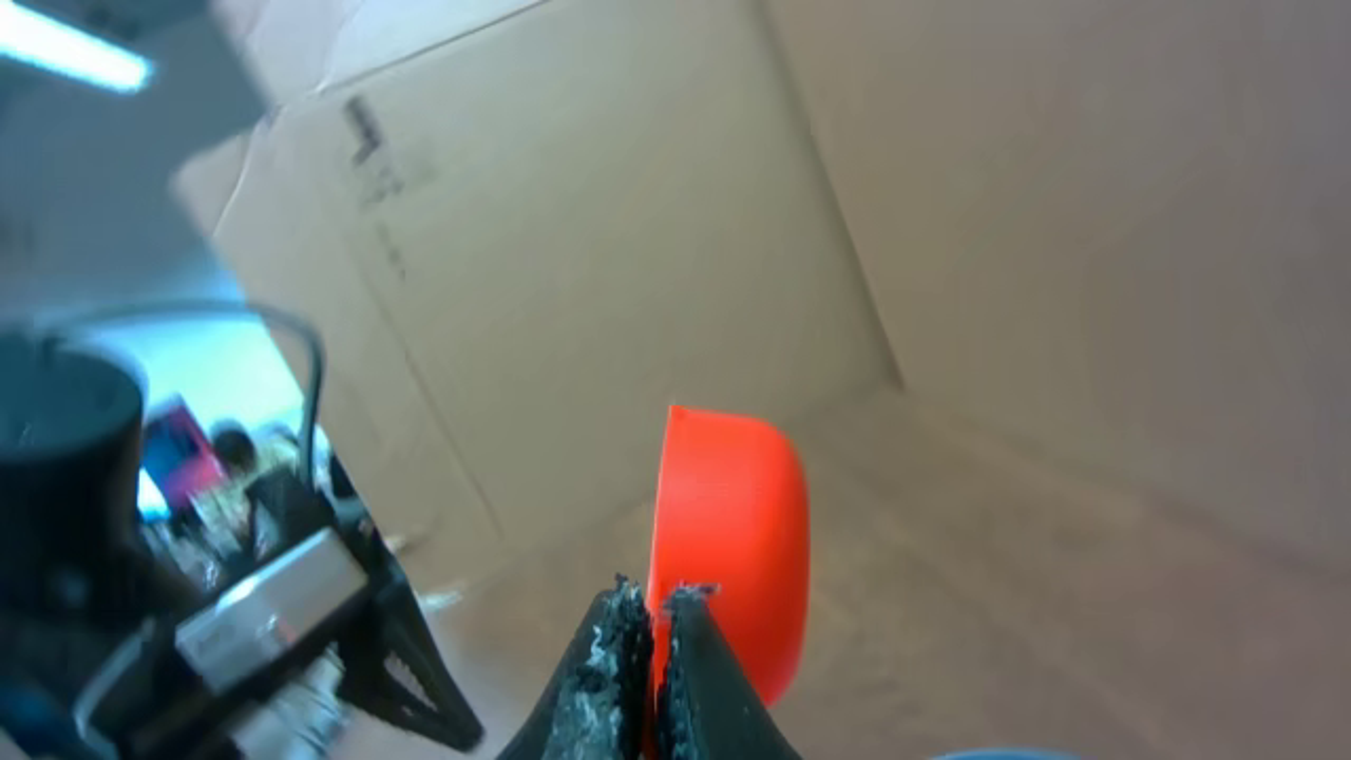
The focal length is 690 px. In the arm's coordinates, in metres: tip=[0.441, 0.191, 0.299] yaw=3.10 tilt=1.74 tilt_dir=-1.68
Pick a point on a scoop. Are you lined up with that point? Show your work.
Scoop: at (737, 526)
Where the gripper would land if lowered vertically: below the image
Error right in the image ≈ 0.013 m
Error up in the image ≈ 0.022 m
Image right, in the arm's axes = (cos(yaw), sin(yaw)) = (cos(3.10), sin(3.10)) = (-0.999, 0.042)
Image up, in the arm's axes = (-sin(yaw), cos(yaw)) = (-0.042, -0.999)
Move = error right * image right + error up * image up = 0.013 * (-0.999, 0.042) + 0.022 * (-0.042, -0.999) = (-0.014, -0.021) m
Target = tip + move = (0.441, 0.191) + (-0.014, -0.021) = (0.427, 0.170) m
Distance to move = sqrt((-0.014)^2 + (-0.021)^2) = 0.025 m
Lined up (within 0.02 m)? 0.025 >= 0.02, so no
